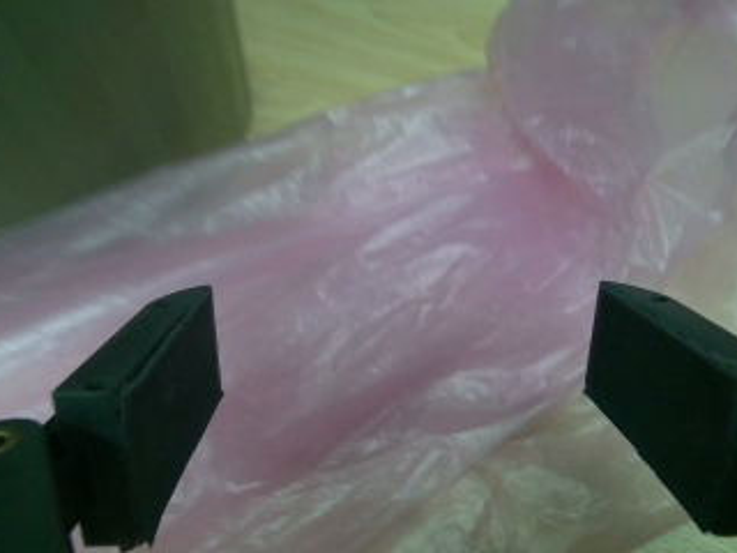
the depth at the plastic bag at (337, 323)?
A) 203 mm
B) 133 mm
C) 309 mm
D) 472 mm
B
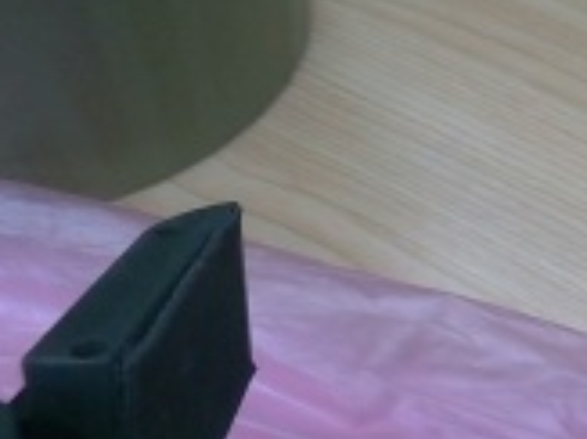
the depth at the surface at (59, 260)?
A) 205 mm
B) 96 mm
A
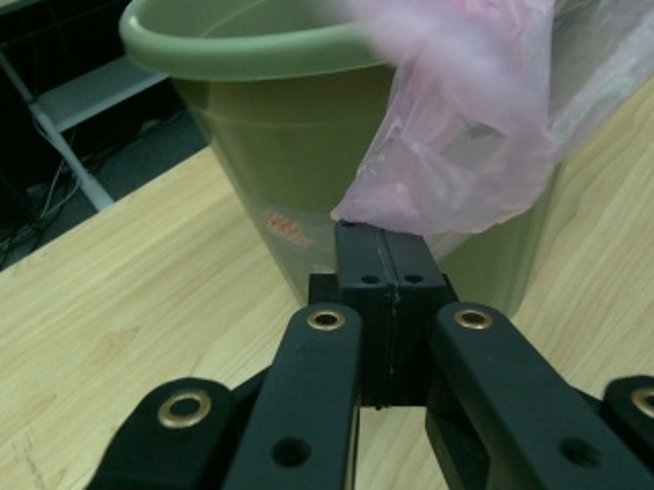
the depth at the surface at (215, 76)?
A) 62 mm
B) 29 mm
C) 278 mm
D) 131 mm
D
